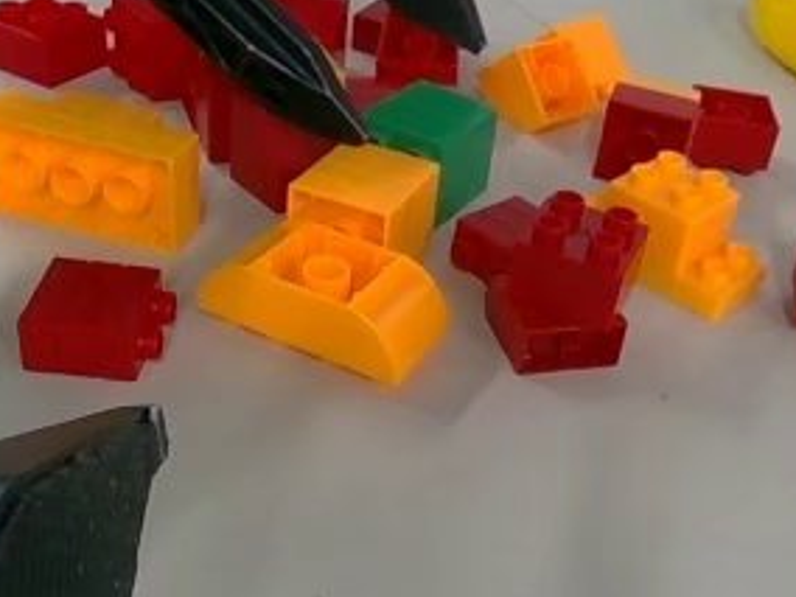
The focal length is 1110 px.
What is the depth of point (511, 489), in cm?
26.3
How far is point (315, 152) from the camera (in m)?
0.332
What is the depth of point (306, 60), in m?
0.306
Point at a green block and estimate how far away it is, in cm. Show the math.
Pixel: (430, 121)
Edge pixels: (409, 88), (482, 191)
Apparent size = √((482 − 409)² + (191 − 88)²) = 126 px
Real size ≈ 4.0 cm
Depth = focal length × real size ÷ apparent size = 1110 × 4.0 ÷ 126 = 35.2 cm
